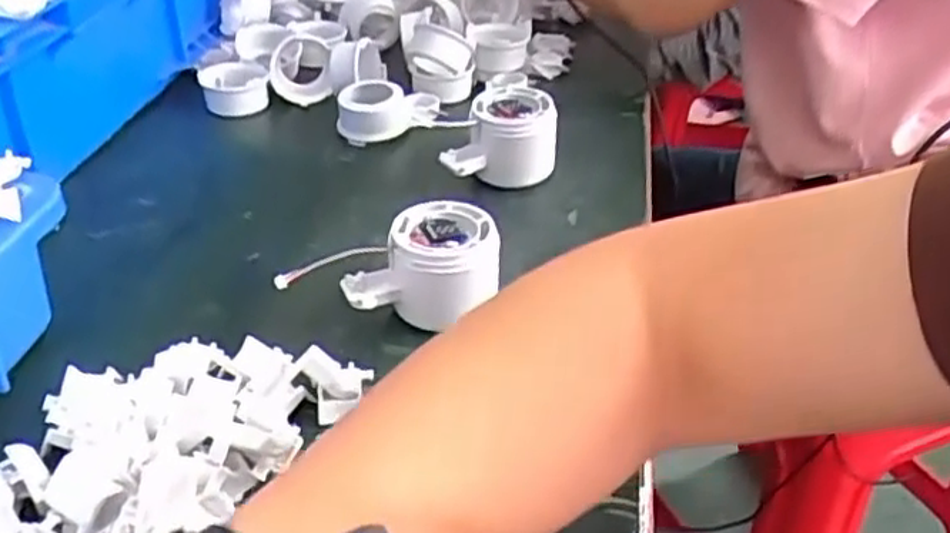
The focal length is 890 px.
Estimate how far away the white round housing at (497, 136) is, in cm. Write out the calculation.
Edge pixels: (439, 153), (556, 153)
True span ≈ 8.1 cm
Span in pixels = 556 - 439 = 117 px
Depth = focal length * true span / span in pixels = 890 * 8.1 / 117 = 61.6 cm
